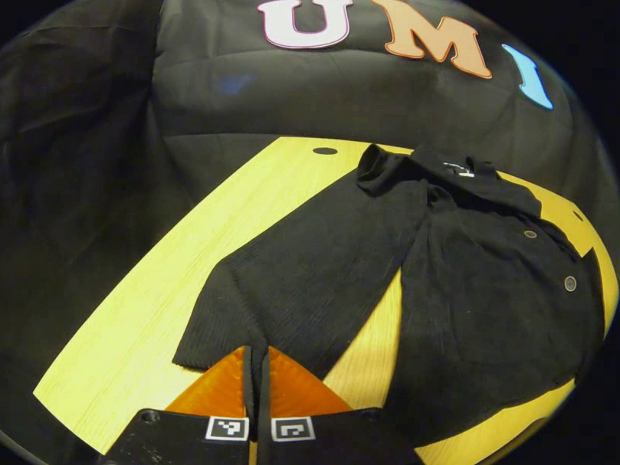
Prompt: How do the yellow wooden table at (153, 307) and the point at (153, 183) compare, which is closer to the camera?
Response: yellow wooden table at (153, 307)

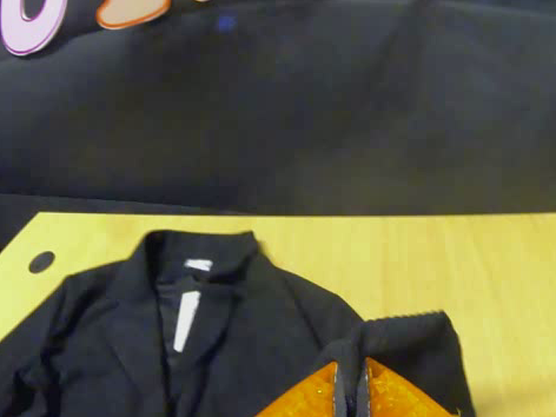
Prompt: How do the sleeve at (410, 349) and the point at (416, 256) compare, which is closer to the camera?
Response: sleeve at (410, 349)

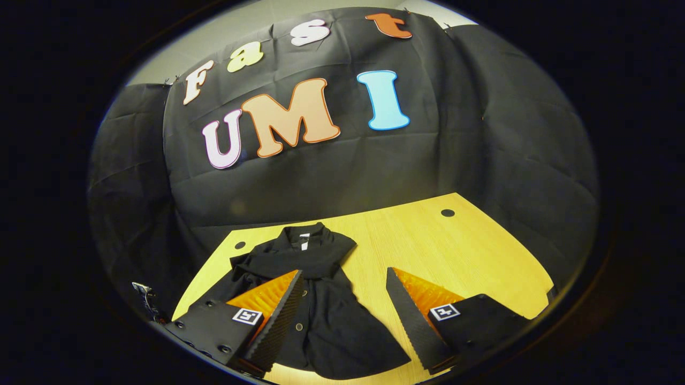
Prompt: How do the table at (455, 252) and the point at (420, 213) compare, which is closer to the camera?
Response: table at (455, 252)

